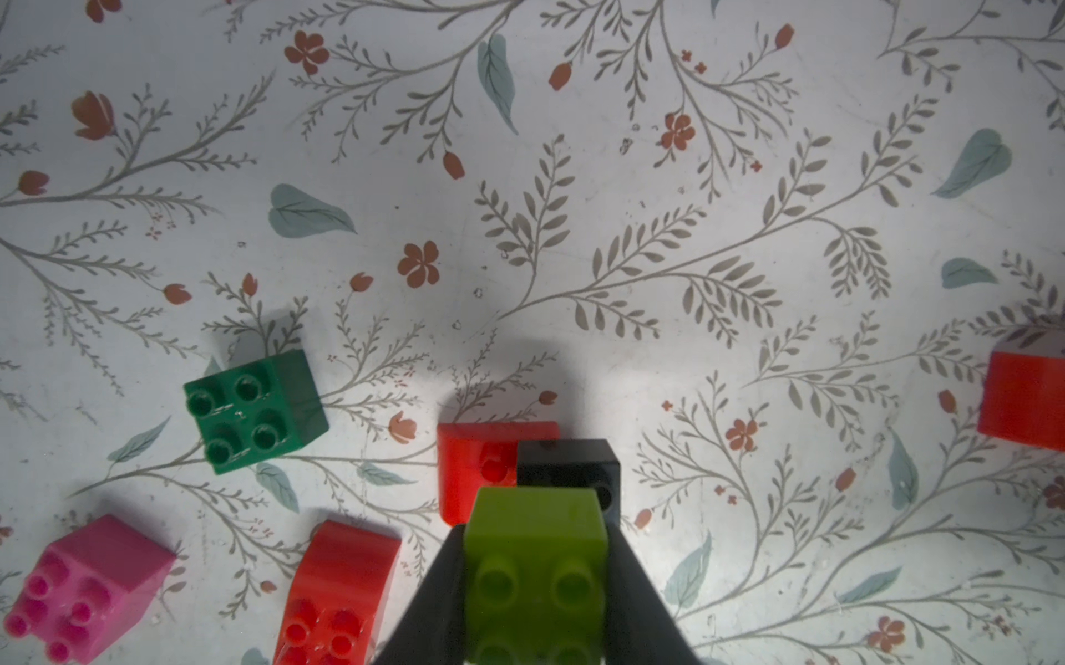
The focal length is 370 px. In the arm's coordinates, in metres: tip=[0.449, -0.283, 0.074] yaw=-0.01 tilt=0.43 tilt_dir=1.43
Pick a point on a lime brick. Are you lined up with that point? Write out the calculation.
Lime brick: at (534, 546)
Where the gripper would land: (532, 541)
Offset right in the picture ~ 0.000 m
Offset up in the picture ~ 0.009 m
Picture right, in the arm's axes = (cos(yaw), sin(yaw)) = (cos(-0.01), sin(-0.01)) = (1.000, -0.010)
Picture up, in the arm's axes = (-sin(yaw), cos(yaw)) = (0.010, 1.000)
Move = offset right * picture right + offset up * picture up = 0.000 * (1.000, -0.010) + 0.009 * (0.010, 1.000) = (0.000, 0.009) m
New position = tip + move = (0.449, -0.283) + (0.000, 0.009) = (0.449, -0.274) m
Length of the move = sqrt(0.000**2 + 0.009**2) = 0.009 m
Lined up (within 0.02 m)? 0.009 < 0.02, so yes
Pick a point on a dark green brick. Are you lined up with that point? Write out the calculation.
Dark green brick: at (257, 412)
Where the gripper would land: (532, 541)
Offset right in the picture ~ -0.092 m
Offset up in the picture ~ 0.024 m
Picture right, in the arm's axes = (cos(yaw), sin(yaw)) = (cos(-0.01), sin(-0.01)) = (1.000, -0.010)
Picture up, in the arm's axes = (-sin(yaw), cos(yaw)) = (0.010, 1.000)
Move = offset right * picture right + offset up * picture up = -0.092 * (1.000, -0.010) + 0.024 * (0.010, 1.000) = (-0.092, 0.025) m
New position = tip + move = (0.449, -0.283) + (-0.092, 0.025) = (0.357, -0.258) m
Length of the move = sqrt((-0.092)**2 + 0.025**2) = 0.095 m
Lined up (within 0.02 m)? 0.095 >= 0.02, so no
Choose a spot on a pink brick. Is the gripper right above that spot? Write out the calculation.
Pink brick: at (97, 576)
Where the gripper would land: (532, 541)
Offset right in the picture ~ -0.151 m
Offset up in the picture ~ -0.030 m
Picture right, in the arm's axes = (cos(yaw), sin(yaw)) = (cos(-0.01), sin(-0.01)) = (1.000, -0.010)
Picture up, in the arm's axes = (-sin(yaw), cos(yaw)) = (0.010, 1.000)
Move = offset right * picture right + offset up * picture up = -0.151 * (1.000, -0.010) + (-0.030) * (0.010, 1.000) = (-0.151, -0.028) m
New position = tip + move = (0.449, -0.283) + (-0.151, -0.028) = (0.298, -0.311) m
Length of the move = sqrt((-0.151)**2 + (-0.028)**2) = 0.154 m
Lined up (within 0.02 m)? 0.154 >= 0.02, so no
